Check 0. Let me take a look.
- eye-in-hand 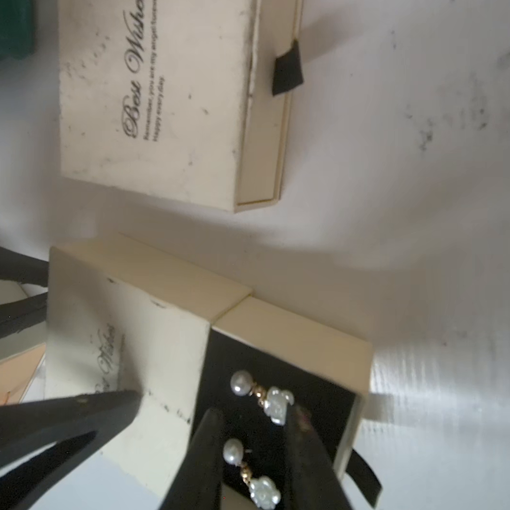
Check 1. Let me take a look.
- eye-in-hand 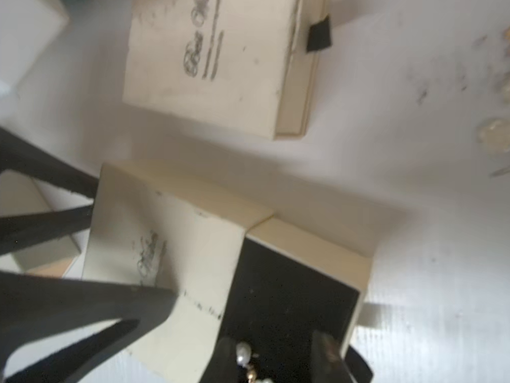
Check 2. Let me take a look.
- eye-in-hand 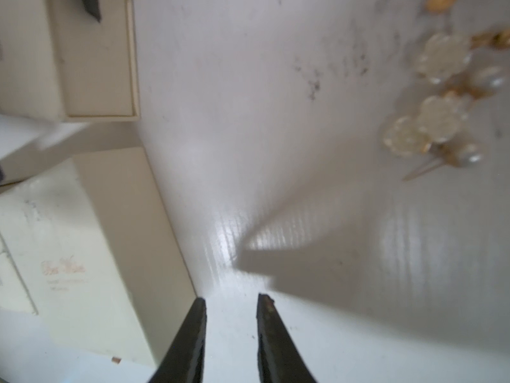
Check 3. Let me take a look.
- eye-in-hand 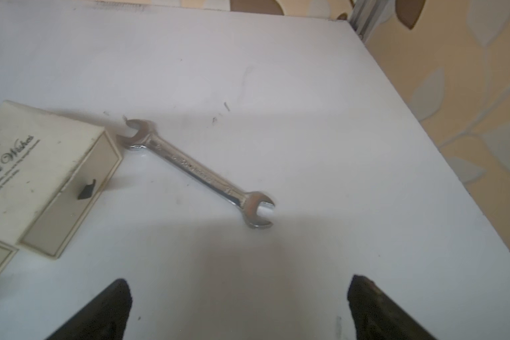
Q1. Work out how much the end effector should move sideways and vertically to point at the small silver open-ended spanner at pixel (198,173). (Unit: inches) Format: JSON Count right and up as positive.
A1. {"right_in": -1.2, "up_in": 0.1}

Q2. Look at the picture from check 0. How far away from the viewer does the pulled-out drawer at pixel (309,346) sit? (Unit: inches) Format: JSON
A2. {"estimate_in": 4.2}

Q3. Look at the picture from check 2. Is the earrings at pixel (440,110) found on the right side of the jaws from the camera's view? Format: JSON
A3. {"estimate": true}

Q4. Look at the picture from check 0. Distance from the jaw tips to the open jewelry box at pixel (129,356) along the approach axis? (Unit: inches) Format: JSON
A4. {"estimate_in": 1.2}

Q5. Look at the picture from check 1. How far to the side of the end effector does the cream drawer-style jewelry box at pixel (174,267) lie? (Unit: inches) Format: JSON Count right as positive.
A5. {"right_in": -1.5}

